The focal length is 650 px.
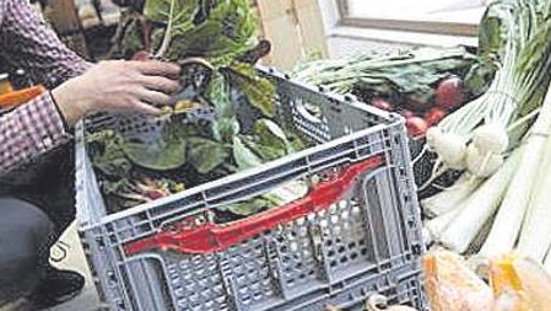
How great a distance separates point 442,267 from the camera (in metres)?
0.69

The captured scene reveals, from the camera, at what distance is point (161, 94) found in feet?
3.43

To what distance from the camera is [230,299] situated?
86 cm

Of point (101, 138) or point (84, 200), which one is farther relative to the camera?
point (101, 138)

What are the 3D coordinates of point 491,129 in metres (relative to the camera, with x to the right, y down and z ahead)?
(0.38, -0.05, 1.18)

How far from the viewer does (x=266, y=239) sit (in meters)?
0.86

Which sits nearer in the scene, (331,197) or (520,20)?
(331,197)

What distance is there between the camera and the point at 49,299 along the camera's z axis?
64.2 inches

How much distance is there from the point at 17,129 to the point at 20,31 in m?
0.52

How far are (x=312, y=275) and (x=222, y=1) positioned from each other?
0.51 metres

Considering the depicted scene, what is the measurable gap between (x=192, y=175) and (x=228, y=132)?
0.33 feet

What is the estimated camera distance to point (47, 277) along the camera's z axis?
5.36 feet

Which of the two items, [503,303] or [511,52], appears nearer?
[503,303]

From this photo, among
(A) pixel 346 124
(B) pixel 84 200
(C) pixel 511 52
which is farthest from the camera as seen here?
(C) pixel 511 52

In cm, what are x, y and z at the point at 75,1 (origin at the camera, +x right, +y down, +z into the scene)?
(-80, -61, 255)

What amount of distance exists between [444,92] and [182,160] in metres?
0.68

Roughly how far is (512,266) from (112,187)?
665mm

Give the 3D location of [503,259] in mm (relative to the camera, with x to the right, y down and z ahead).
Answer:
(228, 103, 675)

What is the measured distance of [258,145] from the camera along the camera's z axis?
43.6 inches

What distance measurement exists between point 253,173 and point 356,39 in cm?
206

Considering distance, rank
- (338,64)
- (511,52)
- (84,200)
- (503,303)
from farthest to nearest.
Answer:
(338,64), (511,52), (84,200), (503,303)

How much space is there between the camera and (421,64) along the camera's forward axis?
5.19ft

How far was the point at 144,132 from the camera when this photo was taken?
130cm
